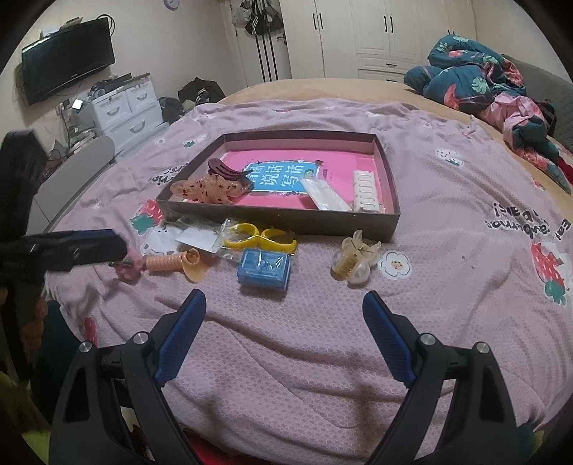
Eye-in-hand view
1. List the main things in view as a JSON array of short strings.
["bed with a floral cover", "shallow open box with a pink inside", "small blue-fronted item", "yellow looped item", "beige and white item", "crumpled patterned blanket", "wall-mounted screen", "white drawers", "white cupboards", "black gripper fingers"]
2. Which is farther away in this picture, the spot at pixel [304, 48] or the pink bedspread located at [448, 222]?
The spot at pixel [304, 48].
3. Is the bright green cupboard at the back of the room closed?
The cupboard at the back is white, not bright green, and its doors are closed.
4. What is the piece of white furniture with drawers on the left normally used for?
It is normally used for storing things such as clothes or household items.
